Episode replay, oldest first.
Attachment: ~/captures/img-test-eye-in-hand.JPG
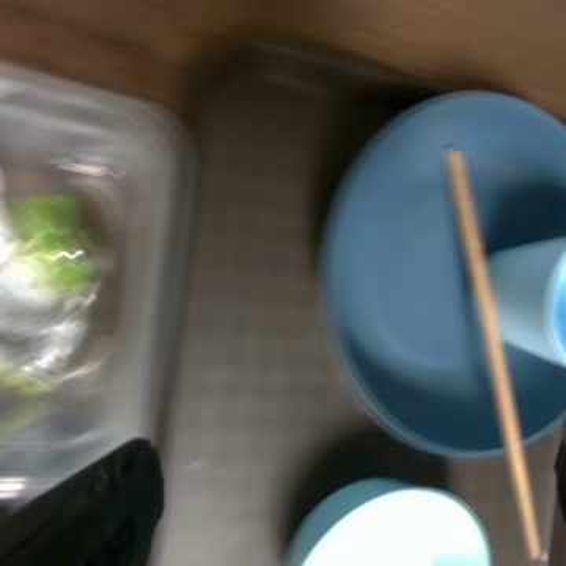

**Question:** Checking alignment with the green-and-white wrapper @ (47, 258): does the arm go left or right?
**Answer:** left

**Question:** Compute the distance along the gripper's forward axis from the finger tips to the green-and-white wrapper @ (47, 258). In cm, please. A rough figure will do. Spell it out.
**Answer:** twelve centimetres

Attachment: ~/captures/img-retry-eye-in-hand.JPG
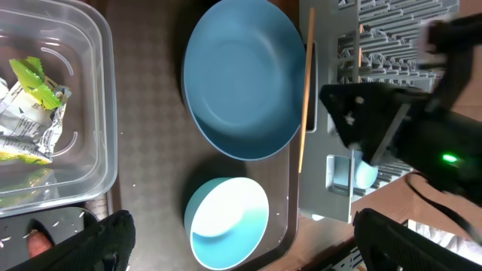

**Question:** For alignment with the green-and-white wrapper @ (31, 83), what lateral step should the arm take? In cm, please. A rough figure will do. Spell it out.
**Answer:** left by sixteen centimetres

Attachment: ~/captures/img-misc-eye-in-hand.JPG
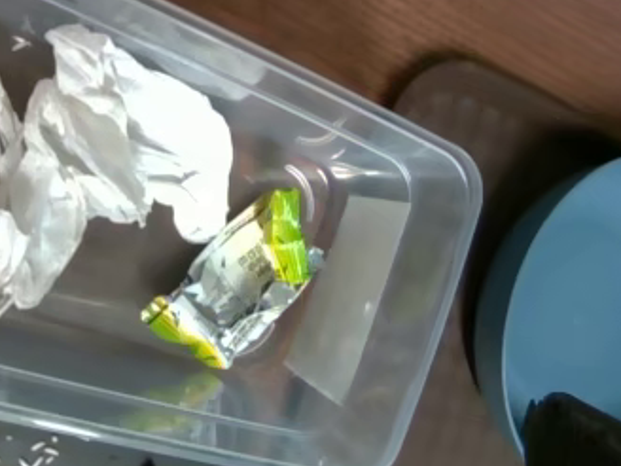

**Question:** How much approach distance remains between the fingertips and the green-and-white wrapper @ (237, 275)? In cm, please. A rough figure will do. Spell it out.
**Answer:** eighteen centimetres

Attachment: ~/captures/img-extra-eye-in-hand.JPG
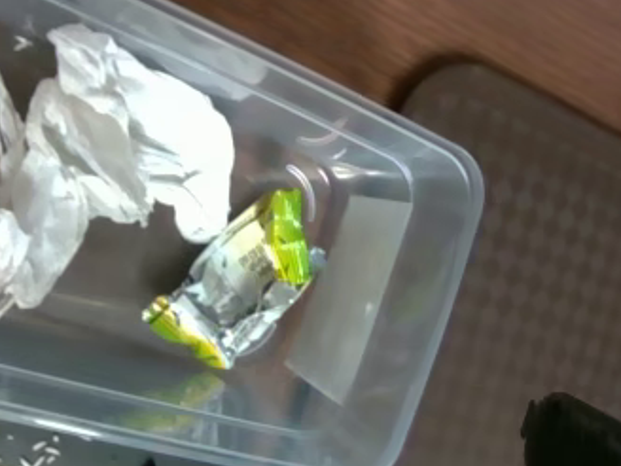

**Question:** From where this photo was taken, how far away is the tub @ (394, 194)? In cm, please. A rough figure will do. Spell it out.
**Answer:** twenty-seven centimetres

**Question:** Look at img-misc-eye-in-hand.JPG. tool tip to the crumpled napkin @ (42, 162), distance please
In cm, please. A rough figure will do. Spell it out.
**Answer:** fifteen centimetres

